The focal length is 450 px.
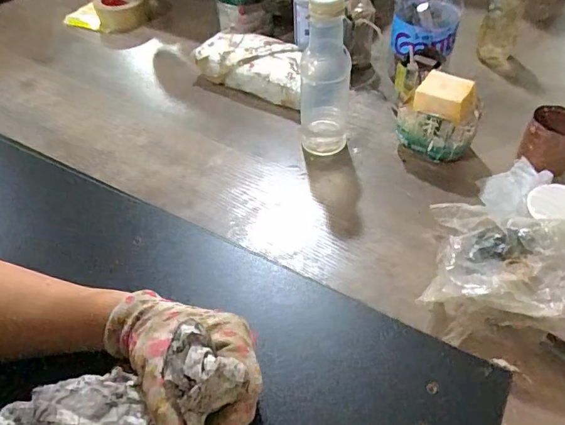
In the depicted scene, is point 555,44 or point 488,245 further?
point 555,44

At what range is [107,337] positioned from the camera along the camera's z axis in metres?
0.321

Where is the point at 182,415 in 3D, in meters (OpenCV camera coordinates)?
(-0.056, 0.112, 0.249)

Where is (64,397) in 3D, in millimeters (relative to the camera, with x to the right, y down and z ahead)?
(-140, 118, 288)

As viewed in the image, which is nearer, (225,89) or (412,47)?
(412,47)

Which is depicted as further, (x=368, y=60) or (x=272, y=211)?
(x=368, y=60)

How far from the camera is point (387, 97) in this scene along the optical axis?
0.746 meters

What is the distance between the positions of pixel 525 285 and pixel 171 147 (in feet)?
1.648

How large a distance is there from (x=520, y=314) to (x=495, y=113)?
0.420 meters

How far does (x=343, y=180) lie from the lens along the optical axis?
0.601m

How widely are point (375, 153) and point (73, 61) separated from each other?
24.84 inches

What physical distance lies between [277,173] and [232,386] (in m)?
0.410

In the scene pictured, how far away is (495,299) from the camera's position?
40.6cm

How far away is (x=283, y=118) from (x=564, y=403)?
20.20 inches

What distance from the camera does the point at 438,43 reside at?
28.36 inches

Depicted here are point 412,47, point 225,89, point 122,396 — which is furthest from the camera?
point 225,89

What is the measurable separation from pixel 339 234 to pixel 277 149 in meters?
0.181

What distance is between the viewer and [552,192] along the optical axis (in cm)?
50.9

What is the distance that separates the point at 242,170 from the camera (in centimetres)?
64.2

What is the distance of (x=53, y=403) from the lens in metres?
0.287

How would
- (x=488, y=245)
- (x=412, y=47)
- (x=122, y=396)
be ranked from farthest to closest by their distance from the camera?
(x=412, y=47) → (x=488, y=245) → (x=122, y=396)

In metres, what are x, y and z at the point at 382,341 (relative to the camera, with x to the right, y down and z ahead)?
(0.079, 0.102, 0.356)

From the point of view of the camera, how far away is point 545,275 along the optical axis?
0.419 meters
